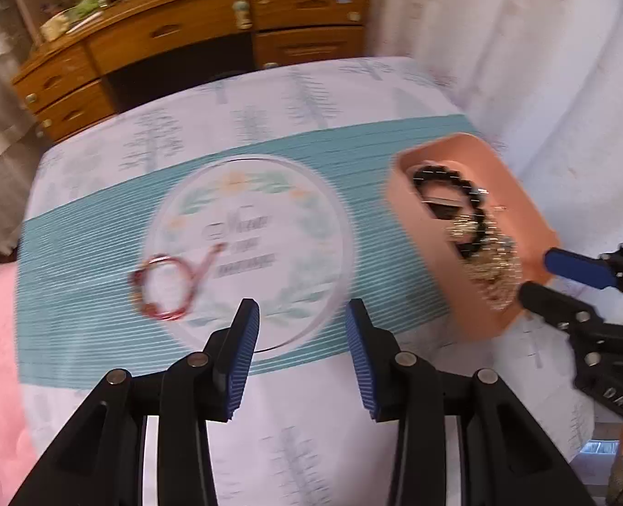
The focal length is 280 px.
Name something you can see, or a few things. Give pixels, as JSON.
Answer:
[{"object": "red cord bracelet", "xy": [164, 283]}]

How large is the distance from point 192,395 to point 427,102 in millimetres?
415

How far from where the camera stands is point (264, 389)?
0.20m

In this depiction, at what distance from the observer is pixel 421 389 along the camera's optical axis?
0.07 metres

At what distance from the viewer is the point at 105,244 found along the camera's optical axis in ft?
0.80

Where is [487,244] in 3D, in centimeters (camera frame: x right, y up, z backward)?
(17.4, 0.5, -24.0)

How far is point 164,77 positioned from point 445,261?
0.90 m

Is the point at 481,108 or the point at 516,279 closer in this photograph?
the point at 516,279

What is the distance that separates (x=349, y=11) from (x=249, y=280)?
831mm

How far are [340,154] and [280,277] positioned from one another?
148mm

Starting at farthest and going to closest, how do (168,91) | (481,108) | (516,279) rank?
(168,91), (481,108), (516,279)

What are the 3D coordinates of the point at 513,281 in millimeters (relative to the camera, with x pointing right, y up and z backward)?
(203, -34, -229)

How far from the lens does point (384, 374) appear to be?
0.262 feet

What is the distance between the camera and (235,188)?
0.27 metres

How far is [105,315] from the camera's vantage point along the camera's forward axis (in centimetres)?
21.7

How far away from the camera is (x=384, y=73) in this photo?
35.6 centimetres

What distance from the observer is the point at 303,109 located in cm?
31.7

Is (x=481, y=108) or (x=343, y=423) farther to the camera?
(x=481, y=108)
